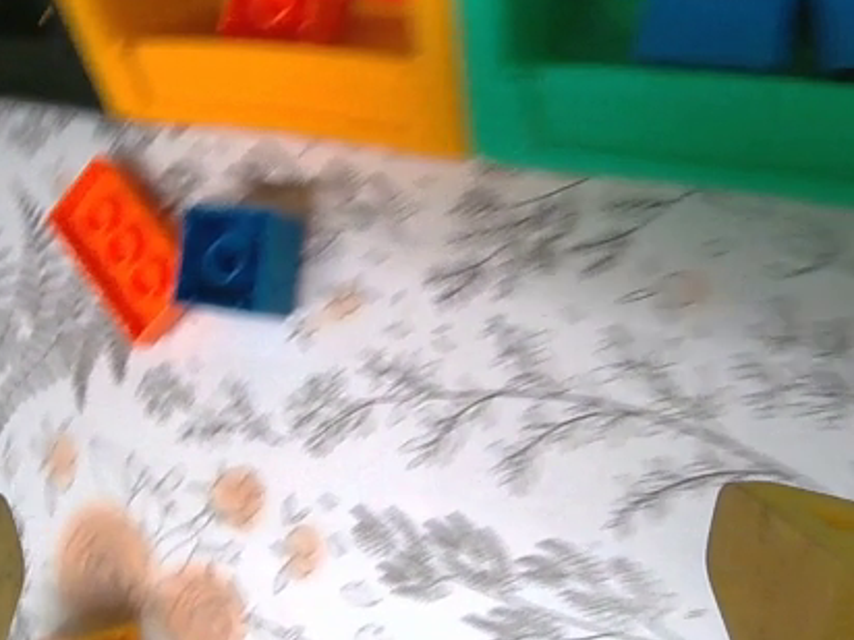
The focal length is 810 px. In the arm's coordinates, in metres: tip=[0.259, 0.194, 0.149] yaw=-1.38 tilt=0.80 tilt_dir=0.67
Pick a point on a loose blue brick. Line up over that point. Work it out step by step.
Loose blue brick: pixel (235, 259)
Spot straight below the gripper: (582, 464)
Error right in the picture ≈ -0.095 m
Error up in the picture ≈ 0.061 m
Picture right, in the arm's axes = (cos(yaw), sin(yaw)) = (cos(-1.38), sin(-1.38)) = (0.190, -0.982)
Picture up, in the arm's axes = (-sin(yaw), cos(yaw)) = (0.982, 0.190)
Move = error right × picture right + error up × picture up = -0.095 × (0.190, -0.982) + 0.061 × (0.982, 0.190) = (0.042, 0.105) m
Goal = tip + move = (0.259, 0.194) + (0.042, 0.105) = (0.301, 0.299) m
Length of the move = √(0.042² + 0.105²) = 0.113 m
Already lined up (within 0.02 m)? 0.113 ≥ 0.02, so no
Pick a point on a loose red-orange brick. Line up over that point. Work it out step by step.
Loose red-orange brick: pixel (121, 249)
Spot straight below the gripper: (582, 464)
Error right in the picture ≈ -0.148 m
Error up in the picture ≈ 0.071 m
Picture right, in the arm's axes = (cos(yaw), sin(yaw)) = (cos(-1.38), sin(-1.38)) = (0.190, -0.982)
Picture up, in the arm's axes = (-sin(yaw), cos(yaw)) = (0.982, 0.190)
Move = error right × picture right + error up × picture up = -0.148 × (0.190, -0.982) + 0.071 × (0.982, 0.190) = (0.042, 0.159) m
Goal = tip + move = (0.259, 0.194) + (0.042, 0.159) = (0.301, 0.353) m
Length of the move = √(0.042² + 0.159²) = 0.164 m
Already lined up (within 0.02 m)? 0.164 ≥ 0.02, so no
